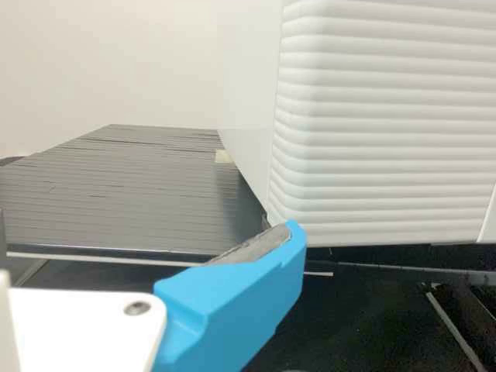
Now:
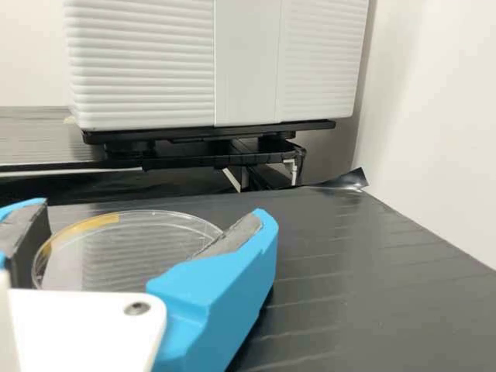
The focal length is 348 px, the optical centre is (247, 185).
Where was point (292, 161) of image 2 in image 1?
out of view
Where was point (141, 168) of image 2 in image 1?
[331, 274]
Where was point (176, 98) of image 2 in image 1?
[430, 204]
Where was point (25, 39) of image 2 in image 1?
[177, 57]
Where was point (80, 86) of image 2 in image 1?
[294, 187]
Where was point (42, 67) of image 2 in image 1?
[190, 86]
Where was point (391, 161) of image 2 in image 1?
out of view
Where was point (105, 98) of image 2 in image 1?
[327, 203]
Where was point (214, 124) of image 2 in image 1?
[476, 240]
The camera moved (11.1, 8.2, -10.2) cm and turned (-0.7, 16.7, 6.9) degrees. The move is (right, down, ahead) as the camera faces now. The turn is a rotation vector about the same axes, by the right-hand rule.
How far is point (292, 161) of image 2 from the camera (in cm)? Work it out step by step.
Match in image 1: out of view, so can't triangulate
Depth by eye ≈ 42.1 cm
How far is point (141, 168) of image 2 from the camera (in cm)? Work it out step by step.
Match in image 1: (331, 274)
Lens distortion: small
Without the rotation = (331, 274) rotated by (0.7, -16.7, -6.9) degrees = (238, 262)
Parallax in x = 238 - 141 = 97 px
Pixels from centre = 238 - 247 = -9 px
Depth = (focal length × move right - pixels from centre × move ahead) / parallax = (348 × 11.1 - (-9) × (-10.2)) / 97 = (3862.8 - 91.8) / 97 = 3771 / 97 = 38.9 cm
